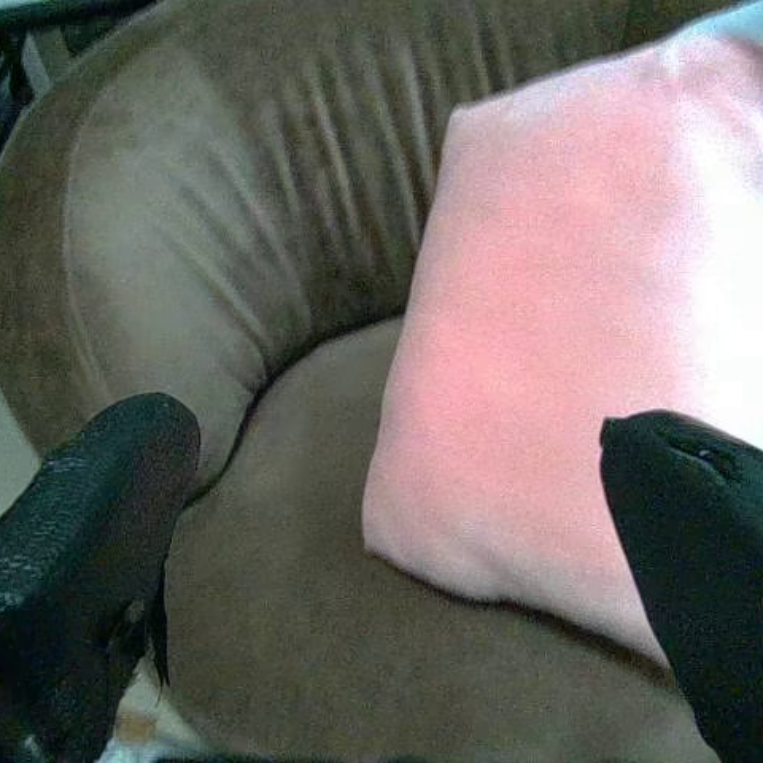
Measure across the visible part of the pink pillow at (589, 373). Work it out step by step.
Actual size ≈ 37.6 cm
Edges: (534, 606), (669, 38)
Size in the image = √((669 - 534)² + (606 - 38)²) = 584 px
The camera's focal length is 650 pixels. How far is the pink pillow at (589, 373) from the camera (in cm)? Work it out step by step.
Depth = focal length · actual size / size in the image = 650 · 37.6 / 584 = 41.8 cm
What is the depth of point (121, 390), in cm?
49.7
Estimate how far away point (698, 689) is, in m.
0.078
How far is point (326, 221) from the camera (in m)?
0.672
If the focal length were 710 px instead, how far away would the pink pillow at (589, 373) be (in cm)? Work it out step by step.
Depth = focal length · actual size / size in the image = 710 · 37.6 / 584 = 45.7 cm
